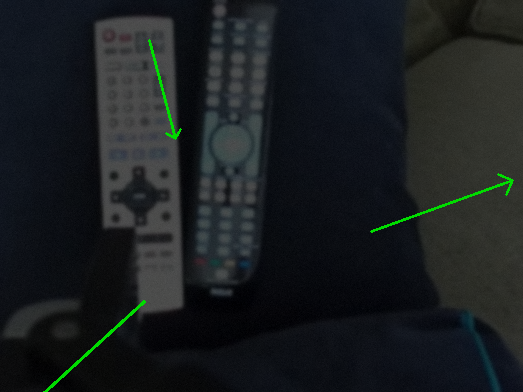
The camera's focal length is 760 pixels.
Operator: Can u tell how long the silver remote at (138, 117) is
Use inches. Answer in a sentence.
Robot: Measured end to end, the silver remote at (138, 117) is approximately 7.5 inches.
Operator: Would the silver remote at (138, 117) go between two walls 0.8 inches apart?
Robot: no
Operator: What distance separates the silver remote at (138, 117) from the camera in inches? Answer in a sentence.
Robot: The silver remote at (138, 117) is at a depth of 19.0 inches.
